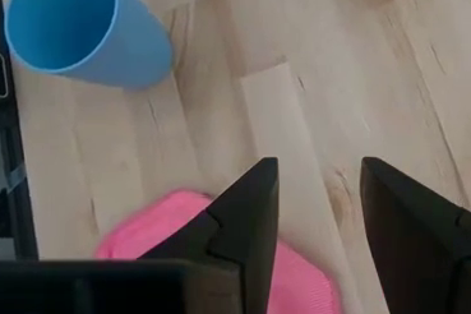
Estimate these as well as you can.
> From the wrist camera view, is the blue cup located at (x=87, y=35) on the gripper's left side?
Yes.
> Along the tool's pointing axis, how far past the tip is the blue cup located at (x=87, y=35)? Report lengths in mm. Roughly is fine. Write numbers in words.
Two hundred twenty-two millimetres.
